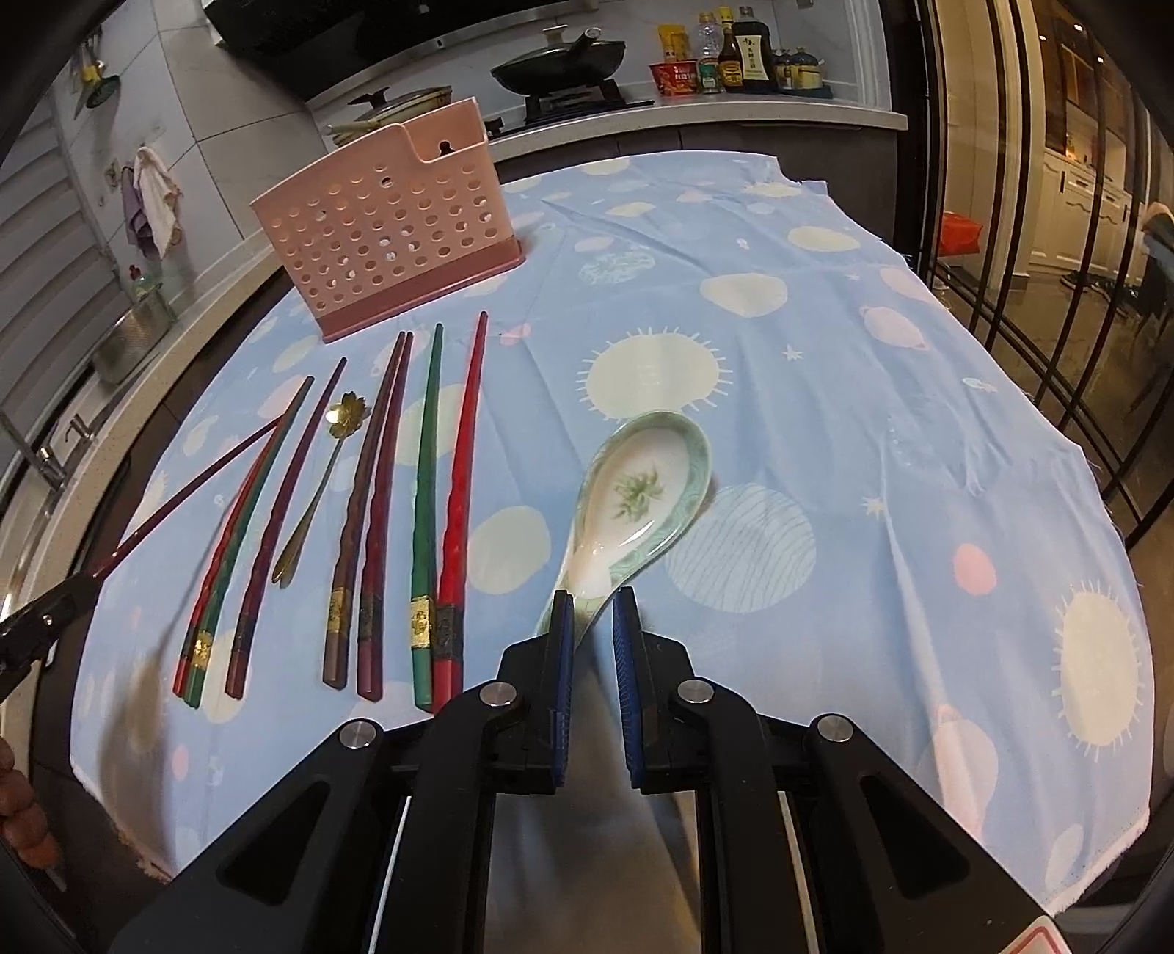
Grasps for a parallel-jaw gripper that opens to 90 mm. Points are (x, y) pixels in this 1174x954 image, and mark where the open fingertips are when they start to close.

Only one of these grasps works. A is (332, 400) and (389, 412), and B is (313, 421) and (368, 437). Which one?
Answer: A

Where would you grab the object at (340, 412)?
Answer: [[321, 412], [379, 423]]

